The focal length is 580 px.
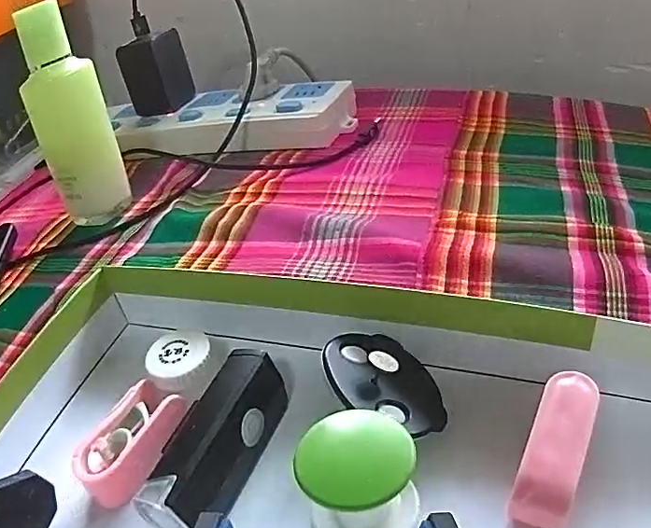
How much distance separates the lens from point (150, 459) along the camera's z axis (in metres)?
0.18

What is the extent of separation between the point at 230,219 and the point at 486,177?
14.9cm

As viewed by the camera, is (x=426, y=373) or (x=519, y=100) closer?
(x=426, y=373)

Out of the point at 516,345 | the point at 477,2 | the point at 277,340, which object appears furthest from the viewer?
the point at 477,2

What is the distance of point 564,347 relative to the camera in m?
0.18

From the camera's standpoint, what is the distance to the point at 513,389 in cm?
19.3

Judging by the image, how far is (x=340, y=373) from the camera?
18.1 centimetres

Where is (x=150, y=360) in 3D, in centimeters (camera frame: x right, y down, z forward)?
(-6.6, 3.5, 20.9)

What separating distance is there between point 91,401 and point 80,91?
0.20 m

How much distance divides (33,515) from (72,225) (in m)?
0.28

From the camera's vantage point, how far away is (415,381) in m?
0.19

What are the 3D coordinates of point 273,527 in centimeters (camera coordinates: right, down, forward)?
(-1.6, 8.1, 16.5)

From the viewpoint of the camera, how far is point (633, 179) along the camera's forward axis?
12.29 inches

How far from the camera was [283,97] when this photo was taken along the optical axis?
0.42m

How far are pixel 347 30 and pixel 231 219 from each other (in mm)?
309

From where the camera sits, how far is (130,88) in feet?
1.43

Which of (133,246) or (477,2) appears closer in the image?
(133,246)

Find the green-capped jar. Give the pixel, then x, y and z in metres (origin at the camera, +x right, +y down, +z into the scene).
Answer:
(354,474), at (0.008, 0.054, 0.142)
